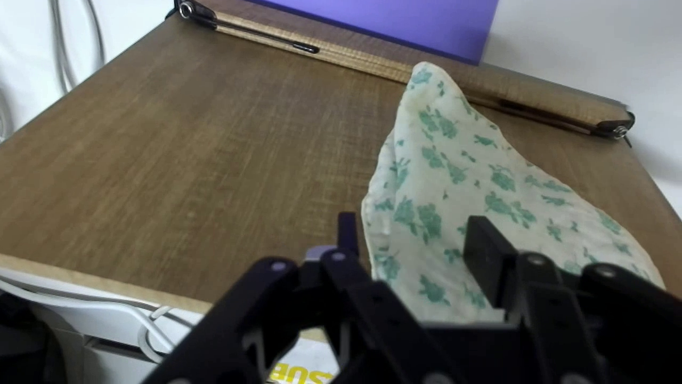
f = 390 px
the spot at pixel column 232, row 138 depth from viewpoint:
22.5 cm.
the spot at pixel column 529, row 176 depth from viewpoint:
22.6 cm.
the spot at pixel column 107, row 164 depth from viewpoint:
19.0 cm.
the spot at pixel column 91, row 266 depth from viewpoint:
15.2 cm.
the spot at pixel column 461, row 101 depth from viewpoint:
23.6 cm.
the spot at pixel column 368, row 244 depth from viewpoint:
18.2 cm.
